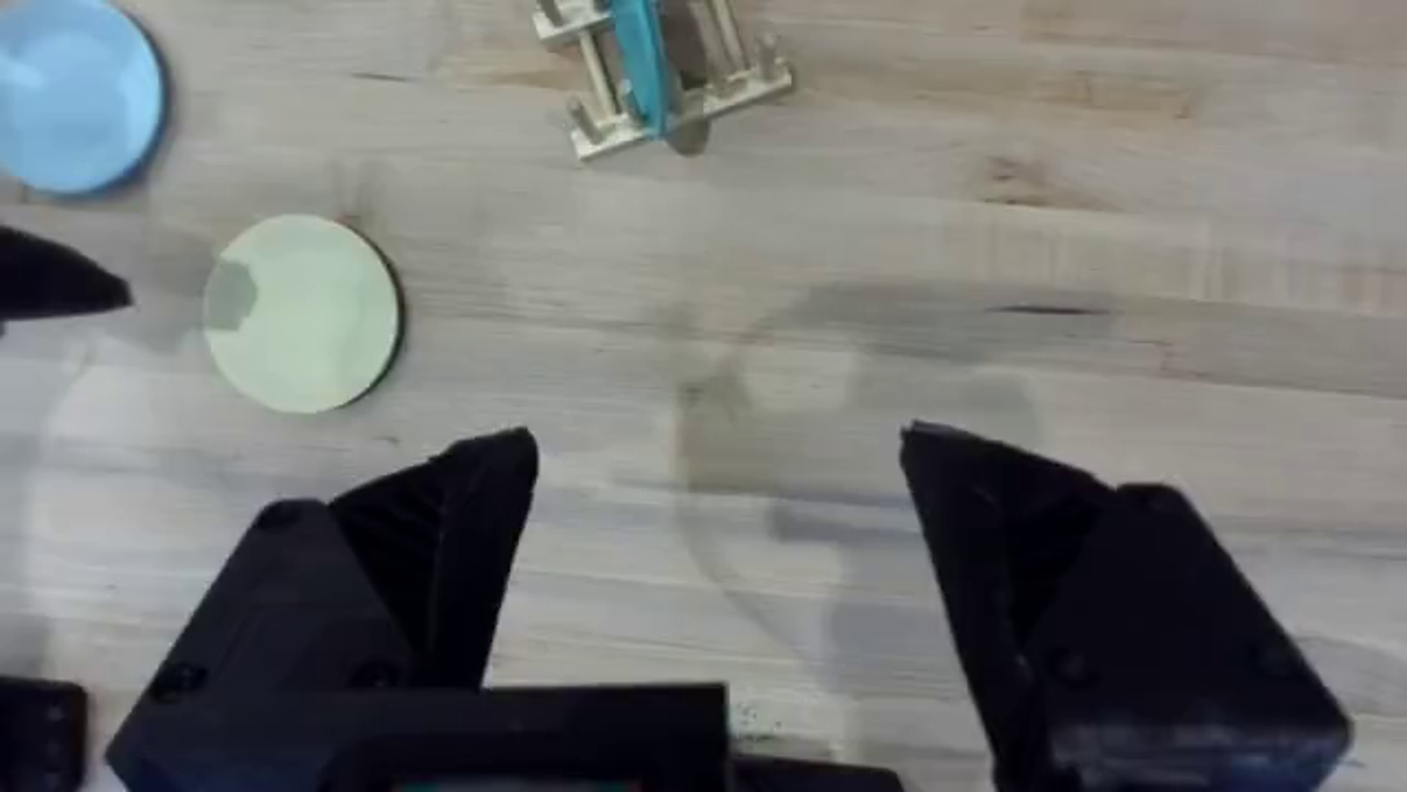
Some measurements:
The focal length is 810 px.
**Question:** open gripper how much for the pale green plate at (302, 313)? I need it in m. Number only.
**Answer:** 0.117

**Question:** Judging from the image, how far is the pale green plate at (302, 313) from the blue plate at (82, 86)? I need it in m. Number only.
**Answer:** 0.181

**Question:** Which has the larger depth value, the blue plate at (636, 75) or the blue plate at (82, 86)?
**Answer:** blue plate at (82, 86)

